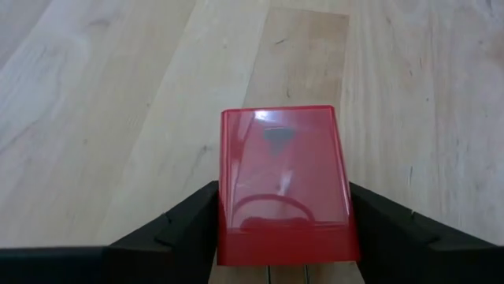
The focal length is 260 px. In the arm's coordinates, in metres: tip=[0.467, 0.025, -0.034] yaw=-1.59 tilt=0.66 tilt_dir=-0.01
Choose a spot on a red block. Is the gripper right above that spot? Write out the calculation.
Red block: at (284, 181)
Where the gripper would land: (277, 189)
Offset right in the picture ~ 0.000 m
Offset up in the picture ~ -0.001 m
Picture right, in the arm's axes = (cos(yaw), sin(yaw)) = (cos(-1.59), sin(-1.59)) = (-0.019, -1.000)
Picture up, in the arm's axes = (-sin(yaw), cos(yaw)) = (1.000, -0.019)
Move = offset right * picture right + offset up * picture up = 0.000 * (-0.019, -1.000) + (-0.001) * (1.000, -0.019) = (-0.001, 0.000) m
New position = tip + move = (0.467, 0.025) + (-0.001, 0.000) = (0.466, 0.025) m
Distance to move = sqrt((-0.001)**2 + 0.000**2) = 0.001 m
Lined up (within 0.02 m)? 0.001 < 0.02, so yes
